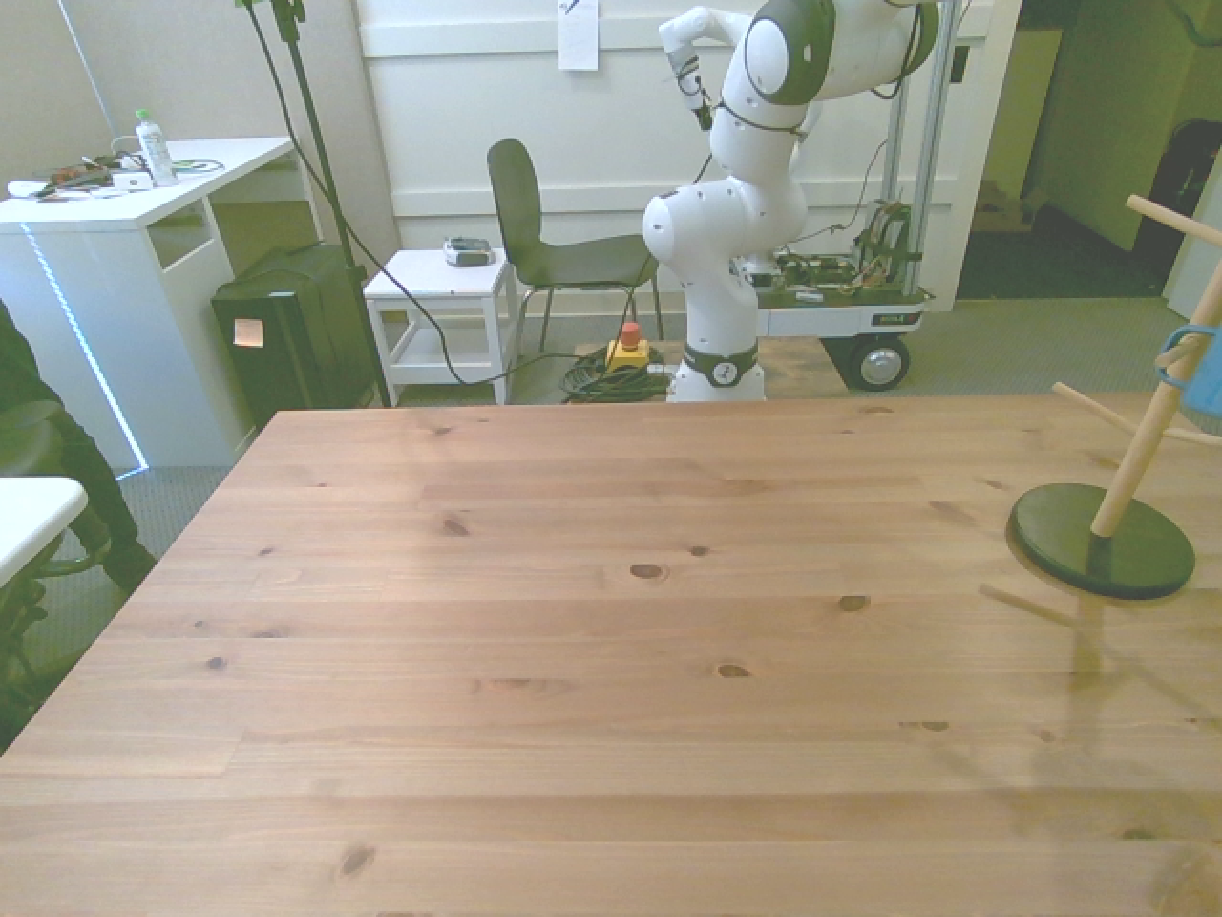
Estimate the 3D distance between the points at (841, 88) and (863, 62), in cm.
3.2
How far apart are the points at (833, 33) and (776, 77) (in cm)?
6.4
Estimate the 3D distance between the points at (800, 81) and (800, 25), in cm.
4.9
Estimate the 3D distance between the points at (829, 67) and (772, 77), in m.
0.056
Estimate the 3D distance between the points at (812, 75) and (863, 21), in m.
0.066
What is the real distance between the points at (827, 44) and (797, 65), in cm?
3.3
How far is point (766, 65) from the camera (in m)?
0.760
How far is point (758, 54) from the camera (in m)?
0.762
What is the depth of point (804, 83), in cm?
75.5
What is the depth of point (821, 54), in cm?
73.5
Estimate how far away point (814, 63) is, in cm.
74.0
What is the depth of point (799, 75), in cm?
74.8
